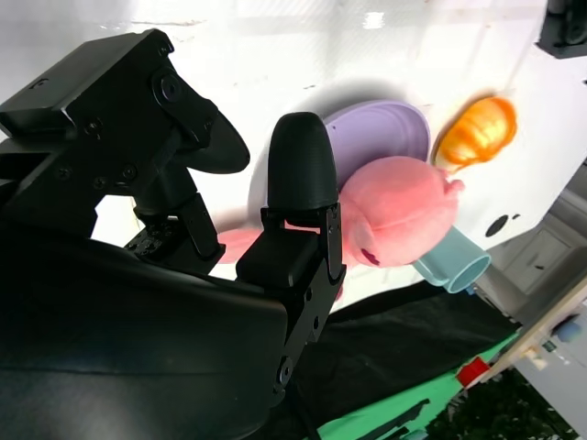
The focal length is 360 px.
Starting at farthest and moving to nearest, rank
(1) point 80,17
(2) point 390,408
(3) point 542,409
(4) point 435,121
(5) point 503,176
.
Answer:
(3) point 542,409
(2) point 390,408
(5) point 503,176
(4) point 435,121
(1) point 80,17

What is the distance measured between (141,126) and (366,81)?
285 millimetres

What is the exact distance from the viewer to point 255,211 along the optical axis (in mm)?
362

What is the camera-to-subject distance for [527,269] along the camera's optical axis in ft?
5.972

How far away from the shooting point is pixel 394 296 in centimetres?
103.3

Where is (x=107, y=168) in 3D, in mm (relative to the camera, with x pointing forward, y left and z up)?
(73, 38, 11)

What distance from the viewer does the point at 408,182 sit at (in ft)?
1.075

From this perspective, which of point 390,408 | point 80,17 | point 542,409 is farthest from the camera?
point 542,409

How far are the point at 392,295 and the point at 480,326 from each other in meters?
0.285

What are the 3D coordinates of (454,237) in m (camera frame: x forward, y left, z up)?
(0.518, -0.227, -0.022)

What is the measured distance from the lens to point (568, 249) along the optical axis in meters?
1.668

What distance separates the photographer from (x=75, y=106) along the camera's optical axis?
2.64 inches

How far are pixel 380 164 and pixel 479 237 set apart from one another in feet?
1.491

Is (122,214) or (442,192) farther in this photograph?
(442,192)

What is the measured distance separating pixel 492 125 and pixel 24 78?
1.374ft

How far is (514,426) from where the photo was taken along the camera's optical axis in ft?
12.846

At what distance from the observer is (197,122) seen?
94mm

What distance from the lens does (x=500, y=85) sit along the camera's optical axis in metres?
0.422

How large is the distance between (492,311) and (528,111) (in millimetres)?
801

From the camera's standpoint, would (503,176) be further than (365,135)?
Yes

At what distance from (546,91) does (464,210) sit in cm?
20.1

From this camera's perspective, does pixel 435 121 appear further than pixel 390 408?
No

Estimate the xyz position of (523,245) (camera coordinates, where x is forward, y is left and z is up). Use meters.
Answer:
(1.821, -1.154, -0.114)
